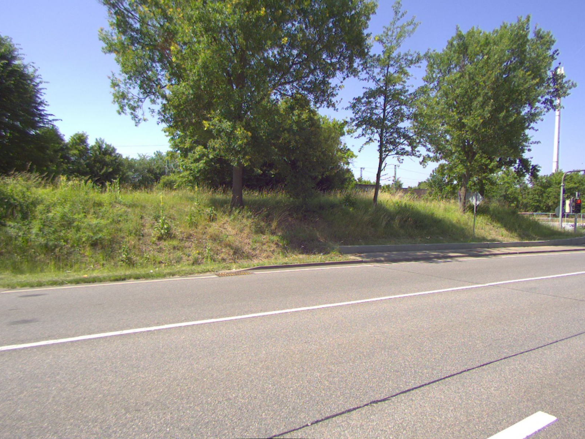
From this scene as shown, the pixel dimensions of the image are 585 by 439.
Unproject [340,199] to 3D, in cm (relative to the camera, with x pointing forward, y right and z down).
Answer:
(2039, 271, -107)

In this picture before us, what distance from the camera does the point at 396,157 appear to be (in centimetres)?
2099

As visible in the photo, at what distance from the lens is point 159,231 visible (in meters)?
12.8

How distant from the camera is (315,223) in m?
17.6

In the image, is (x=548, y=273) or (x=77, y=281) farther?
(x=548, y=273)

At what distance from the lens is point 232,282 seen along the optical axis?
824 centimetres

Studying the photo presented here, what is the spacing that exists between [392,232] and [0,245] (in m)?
16.0

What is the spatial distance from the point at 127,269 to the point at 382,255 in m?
8.97

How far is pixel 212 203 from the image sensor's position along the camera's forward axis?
53.6 ft

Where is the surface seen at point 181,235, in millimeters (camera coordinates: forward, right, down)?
(13232, -4147, 569)

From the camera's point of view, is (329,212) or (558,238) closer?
(329,212)

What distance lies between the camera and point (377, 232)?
58.8ft

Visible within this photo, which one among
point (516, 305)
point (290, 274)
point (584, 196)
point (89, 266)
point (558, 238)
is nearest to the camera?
point (516, 305)

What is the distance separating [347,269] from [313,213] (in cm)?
803

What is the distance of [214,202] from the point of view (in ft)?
54.1

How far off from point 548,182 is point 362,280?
63.6 m

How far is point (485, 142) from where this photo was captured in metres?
23.0

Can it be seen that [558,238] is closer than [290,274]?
No

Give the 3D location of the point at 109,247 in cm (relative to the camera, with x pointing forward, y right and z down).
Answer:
(1150, -599, 88)

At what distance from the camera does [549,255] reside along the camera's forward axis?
17553 millimetres

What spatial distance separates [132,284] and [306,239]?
28.5ft

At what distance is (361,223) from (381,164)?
3392 mm

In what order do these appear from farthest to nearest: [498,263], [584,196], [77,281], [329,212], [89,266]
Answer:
[584,196]
[329,212]
[498,263]
[89,266]
[77,281]
